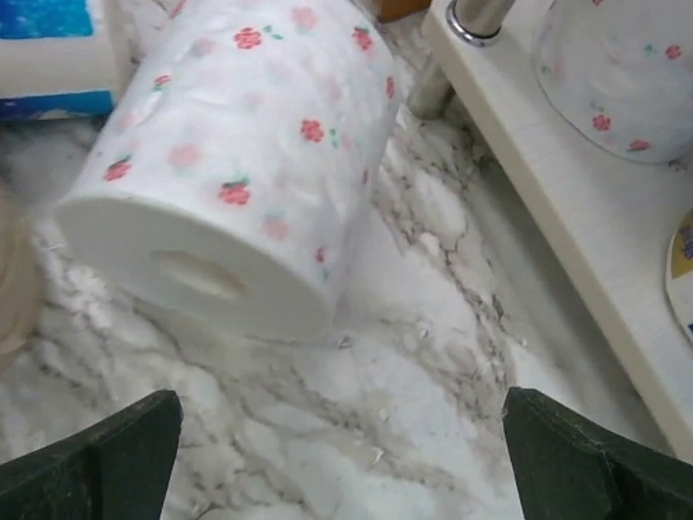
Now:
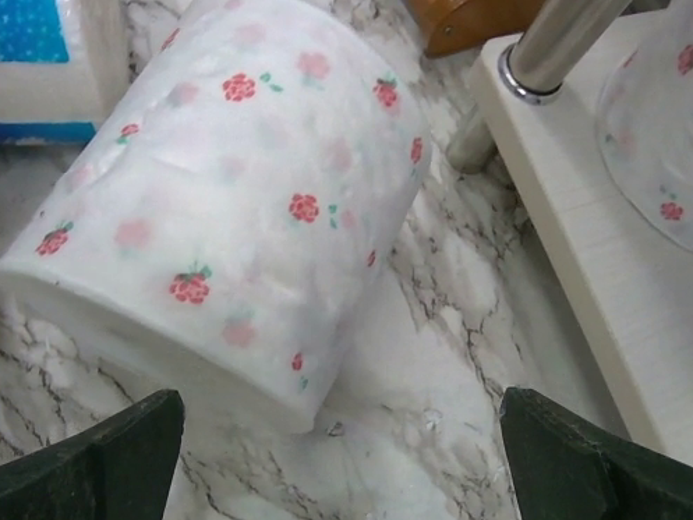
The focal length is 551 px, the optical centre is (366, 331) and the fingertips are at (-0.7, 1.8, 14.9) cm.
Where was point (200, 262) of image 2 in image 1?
[240, 173]
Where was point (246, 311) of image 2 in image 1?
[279, 210]
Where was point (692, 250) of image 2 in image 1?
[622, 156]
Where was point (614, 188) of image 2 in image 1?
[554, 112]
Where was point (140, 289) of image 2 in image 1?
[196, 196]
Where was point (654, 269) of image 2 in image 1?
[595, 172]
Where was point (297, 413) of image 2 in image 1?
[322, 304]
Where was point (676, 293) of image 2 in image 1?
[614, 191]
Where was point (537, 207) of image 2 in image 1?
[493, 133]
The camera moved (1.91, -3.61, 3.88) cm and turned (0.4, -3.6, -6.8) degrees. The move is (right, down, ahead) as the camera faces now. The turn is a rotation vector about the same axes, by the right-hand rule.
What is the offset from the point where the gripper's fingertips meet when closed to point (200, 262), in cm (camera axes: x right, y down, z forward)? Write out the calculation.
Same point in image 1: (240, 173)
Lens distortion: small
With the camera's turn undone = (240, 173) rotated by (-0.4, 3.6, 6.8) degrees = (295, 167)
Shift in x = 295 − 200 = 95 px
Pixels from centre = 295 − 366 = -71 px
Depth = (focal length × move right − pixels from centre × move ahead) / shift = (551 × 1.91 − (-71) × 3.88) / 95 = (1052.41 − (-275.48)) / 95 = 1327.89 / 95 = 14.0 cm
Right of the camera = (x − centre x) × depth / focal length = (200 − 366) × 14.0 / 551 = -4.2 cm
Down from the camera = (y − centre y) × depth / focal length = (262 − 331) × 14.0 / 551 = -1.8 cm
Offset = (right, down, depth) − fingertips = (-4.2, -1.8, 14.0) − (-0.7, 1.8, 14.9) = (-3.5, -3.6, -0.9) cm
Would closing now pinch that exact spot? no
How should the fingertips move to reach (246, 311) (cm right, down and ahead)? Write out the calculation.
Same point in image 1: (279, 210)
Lens distortion: small
With the camera's turn undone = (279, 210) rotated by (-0.4, 3.6, 6.8) degrees = (329, 208)
Shift in y = 208 − 311 = -103 px
Pixels from centre = 208 − 331 = -123 px
Depth = (focal length × move down − pixels from centre × move ahead) / shift = (551 × (-3.61) − (-123) × 3.88) / (-103) = (-1989.11 − (-477.24)) / (-103) = -1511.87 / (-103) = 14.7 cm
Right of the camera = (x − centre x) × depth / focal length = (246 − 366) × 14.7 / 551 = -3.2 cm
Down from the camera = (y − centre y) × depth / focal length = (311 − 331) × 14.7 / 551 = -0.5 cm
Offset = (right, down, depth) − fingertips = (-3.2, -0.5, 14.7) − (-0.7, 1.8, 14.9) = (-2.5, -2.3, -0.2) cm
Would closing now pinch that exact spot? no
